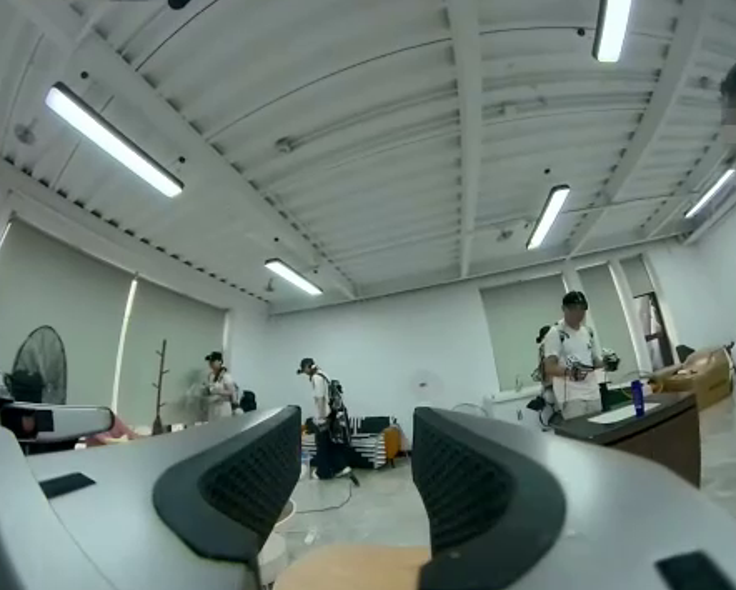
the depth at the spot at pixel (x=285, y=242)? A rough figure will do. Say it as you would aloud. Eight feet
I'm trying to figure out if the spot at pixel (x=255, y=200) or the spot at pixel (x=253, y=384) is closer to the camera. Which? The spot at pixel (x=255, y=200)
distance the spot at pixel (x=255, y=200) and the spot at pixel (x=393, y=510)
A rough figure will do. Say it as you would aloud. Ten feet
